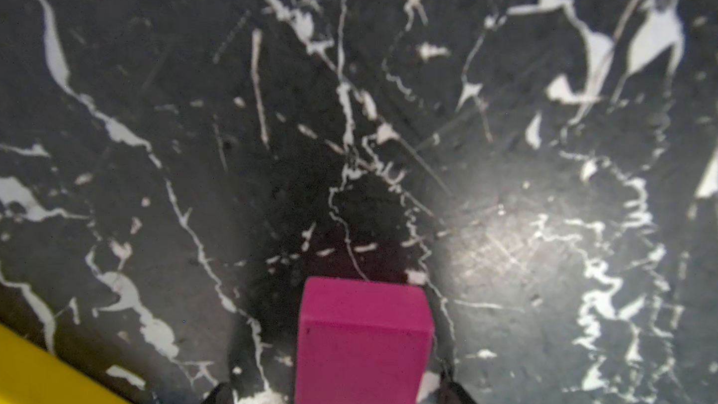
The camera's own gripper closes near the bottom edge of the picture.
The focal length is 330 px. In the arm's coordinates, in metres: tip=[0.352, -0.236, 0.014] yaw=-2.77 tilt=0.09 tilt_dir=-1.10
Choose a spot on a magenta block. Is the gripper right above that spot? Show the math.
Magenta block: at (359, 386)
Spot straight below the gripper: (340, 401)
Offset right in the image ≈ 0.004 m
Offset up in the image ≈ 0.021 m
Image right, in the arm's axes = (cos(yaw), sin(yaw)) = (cos(-2.77), sin(-2.77)) = (-0.932, -0.363)
Image up, in the arm's axes = (-sin(yaw), cos(yaw)) = (0.363, -0.932)
Move = offset right * image right + offset up * image up = 0.004 * (-0.932, -0.363) + 0.021 * (0.363, -0.932) = (0.004, -0.021) m
Goal = tip + move = (0.352, -0.236) + (0.004, -0.021) = (0.356, -0.257) m
Distance to move = sqrt(0.004^2 + (-0.021)^2) = 0.021 m
Lined up (within 0.02 m)? 0.021 >= 0.02, so no
